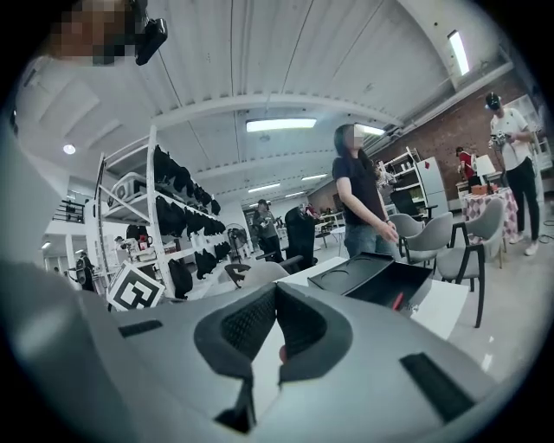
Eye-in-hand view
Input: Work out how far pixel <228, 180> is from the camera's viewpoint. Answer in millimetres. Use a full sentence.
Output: The estimated depth of pixel <228, 180> from the camera is 3854 mm.
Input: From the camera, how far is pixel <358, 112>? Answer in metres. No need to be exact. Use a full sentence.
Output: Pixel <358, 112> is at a depth of 1.85 m.
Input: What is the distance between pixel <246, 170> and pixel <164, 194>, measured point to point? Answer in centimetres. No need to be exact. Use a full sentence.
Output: The 3D distance between pixel <246, 170> and pixel <164, 194> comes to 279 cm.
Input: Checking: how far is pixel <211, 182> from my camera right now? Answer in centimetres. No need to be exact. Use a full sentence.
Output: Pixel <211, 182> lies at roughly 364 cm from the camera.
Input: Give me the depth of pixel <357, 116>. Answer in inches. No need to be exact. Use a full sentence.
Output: Looking through the camera, pixel <357, 116> is about 85 in away.
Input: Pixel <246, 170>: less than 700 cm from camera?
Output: yes
